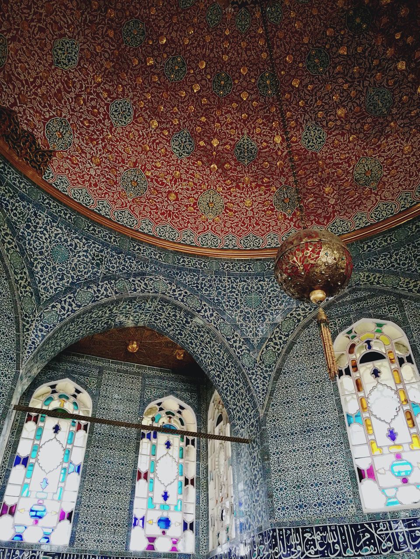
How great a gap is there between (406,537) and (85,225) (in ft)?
14.0

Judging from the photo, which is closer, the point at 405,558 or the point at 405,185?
the point at 405,558

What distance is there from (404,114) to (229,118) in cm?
191

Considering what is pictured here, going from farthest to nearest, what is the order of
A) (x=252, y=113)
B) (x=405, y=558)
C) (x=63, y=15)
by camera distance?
(x=252, y=113)
(x=63, y=15)
(x=405, y=558)

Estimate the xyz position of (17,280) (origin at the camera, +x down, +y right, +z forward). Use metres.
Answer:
(0.01, -1.93, 4.61)

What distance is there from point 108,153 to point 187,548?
472 centimetres

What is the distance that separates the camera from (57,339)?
4.90 meters

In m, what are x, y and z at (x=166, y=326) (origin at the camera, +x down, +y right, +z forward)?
(0.59, -0.54, 5.67)

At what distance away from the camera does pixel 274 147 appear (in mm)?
5430

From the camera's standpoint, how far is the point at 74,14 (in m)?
4.52

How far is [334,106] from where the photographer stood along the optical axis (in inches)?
202

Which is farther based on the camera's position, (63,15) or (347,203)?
(347,203)

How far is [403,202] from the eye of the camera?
5.17 metres

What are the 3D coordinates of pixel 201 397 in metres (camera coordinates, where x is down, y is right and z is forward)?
(1.74, -0.13, 6.75)

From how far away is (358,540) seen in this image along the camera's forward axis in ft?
13.0

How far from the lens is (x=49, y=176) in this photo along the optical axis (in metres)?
4.88

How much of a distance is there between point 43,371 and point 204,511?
8.98ft

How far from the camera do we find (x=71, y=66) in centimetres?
471

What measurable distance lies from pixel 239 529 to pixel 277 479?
791 mm

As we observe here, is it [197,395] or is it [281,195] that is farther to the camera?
[197,395]

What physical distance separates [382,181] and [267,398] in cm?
280

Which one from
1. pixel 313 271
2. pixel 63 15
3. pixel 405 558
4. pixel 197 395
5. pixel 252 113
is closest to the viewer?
pixel 313 271

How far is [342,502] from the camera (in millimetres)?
4230
